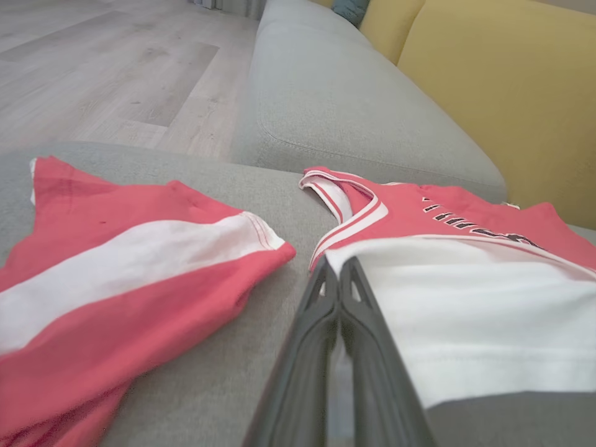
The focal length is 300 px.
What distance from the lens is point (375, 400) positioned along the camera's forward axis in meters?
0.06

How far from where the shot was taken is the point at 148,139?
40.90 inches

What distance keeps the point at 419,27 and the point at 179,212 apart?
1397 mm

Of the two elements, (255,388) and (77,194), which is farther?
(77,194)

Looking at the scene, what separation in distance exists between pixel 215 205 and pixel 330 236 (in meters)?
0.09

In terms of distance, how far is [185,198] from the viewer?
23.8 cm

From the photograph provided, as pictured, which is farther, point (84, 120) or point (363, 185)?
point (84, 120)

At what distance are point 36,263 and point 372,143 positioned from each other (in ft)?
1.59

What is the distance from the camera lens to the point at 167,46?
1.80 m

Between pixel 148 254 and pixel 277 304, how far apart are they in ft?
0.27

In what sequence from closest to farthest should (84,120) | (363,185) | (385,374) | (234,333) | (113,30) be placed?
(385,374), (234,333), (363,185), (84,120), (113,30)

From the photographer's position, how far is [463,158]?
1.926ft

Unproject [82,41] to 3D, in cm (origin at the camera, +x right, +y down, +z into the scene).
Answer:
(-103.1, -87.5, 157.2)

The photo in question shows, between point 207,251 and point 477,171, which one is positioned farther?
point 477,171

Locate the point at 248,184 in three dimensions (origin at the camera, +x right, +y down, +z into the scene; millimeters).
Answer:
(-49, -40, 322)

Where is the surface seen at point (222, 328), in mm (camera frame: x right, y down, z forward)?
(-44, 62, 184)

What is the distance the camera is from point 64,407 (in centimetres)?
12.6

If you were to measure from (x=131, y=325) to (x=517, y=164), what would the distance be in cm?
77.2

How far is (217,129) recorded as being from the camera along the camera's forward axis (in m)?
1.19

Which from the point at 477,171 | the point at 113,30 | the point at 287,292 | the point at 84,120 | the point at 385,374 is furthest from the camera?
the point at 113,30

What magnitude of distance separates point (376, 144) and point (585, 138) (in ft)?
1.29

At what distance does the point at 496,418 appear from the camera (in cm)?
16.5

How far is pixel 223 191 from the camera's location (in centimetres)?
30.2
